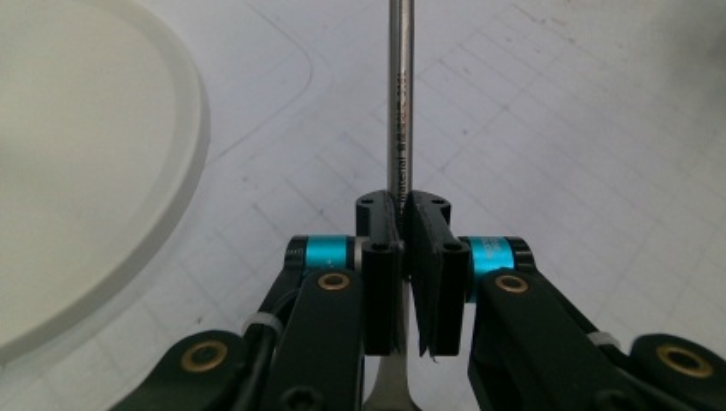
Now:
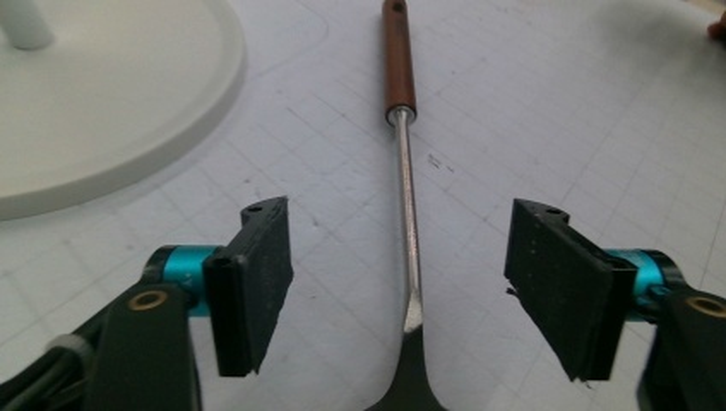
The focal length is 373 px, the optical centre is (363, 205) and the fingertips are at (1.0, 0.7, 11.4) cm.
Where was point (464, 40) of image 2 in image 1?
[485, 76]
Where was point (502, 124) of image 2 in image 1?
[521, 213]
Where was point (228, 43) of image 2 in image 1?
[183, 107]
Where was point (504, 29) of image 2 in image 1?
[537, 54]
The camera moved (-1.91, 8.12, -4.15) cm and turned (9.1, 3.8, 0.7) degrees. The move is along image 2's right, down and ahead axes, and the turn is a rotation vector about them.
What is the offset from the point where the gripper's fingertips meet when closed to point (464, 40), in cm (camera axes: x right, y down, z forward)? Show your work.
Same point in image 1: (485, 76)
Lens distortion: small
With the camera's turn undone = (485, 76) rotated by (-9.1, -3.8, -0.7) degrees = (453, 140)
Shift in y = 140 - 40 = 100 px
Pixels from centre = 140 - 205 = -65 px
Depth = (focal length * move down - pixels from centre * move ahead) / shift = (373 * 8.12 - (-65) * (-4.15)) / 100 = (3028.76 - 269.75) / 100 = 2759.01 / 100 = 27.6 cm
Right of the camera: about 7.6 cm
Down from the camera: about -12.3 cm
From the fingertips = (right, down, depth) - fingertips = (7.6, -12.3, 27.6) - (1.0, 0.7, 11.4) = (6.6, -13.0, 16.2) cm
Is that point where the fingertips would close? no
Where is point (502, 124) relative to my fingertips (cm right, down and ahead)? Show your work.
Same point in image 1: (521, 213)
Lens distortion: small
With the camera's turn undone = (521, 213) rotated by (-9.1, -3.8, -0.7) degrees = (495, 270)
Shift in y = 270 - 124 = 146 px
Pixels from centre = 270 - 205 = 65 px
Depth = (focal length * move down - pixels from centre * move ahead) / shift = (373 * 8.12 - 65 * (-4.15)) / 146 = (3028.76 - (-269.75)) / 146 = 3298.51 / 146 = 22.6 cm
Right of the camera = (x - centre x) * depth / focal length = (502 - 363) * 22.6 / 373 = 8.4 cm
Down from the camera = (y - centre y) * depth / focal length = (124 - 205) * 22.6 / 373 = -4.9 cm
From the fingertips = (right, down, depth) - fingertips = (8.4, -4.9, 22.6) - (1.0, 0.7, 11.4) = (7.4, -5.6, 11.2) cm
Is that point where the fingertips would close? no
